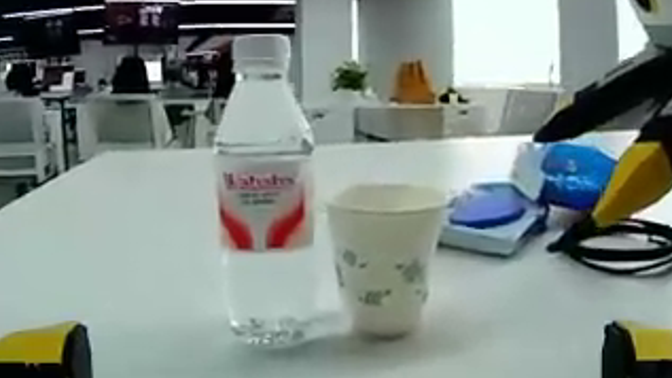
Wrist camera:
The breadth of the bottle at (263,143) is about 0.049 m.
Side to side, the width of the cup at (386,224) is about 0.055 m.
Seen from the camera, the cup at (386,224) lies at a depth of 0.239 m.
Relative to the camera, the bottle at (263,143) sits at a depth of 0.227 m.
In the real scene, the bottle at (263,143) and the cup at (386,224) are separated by 0.078 m, point to point.
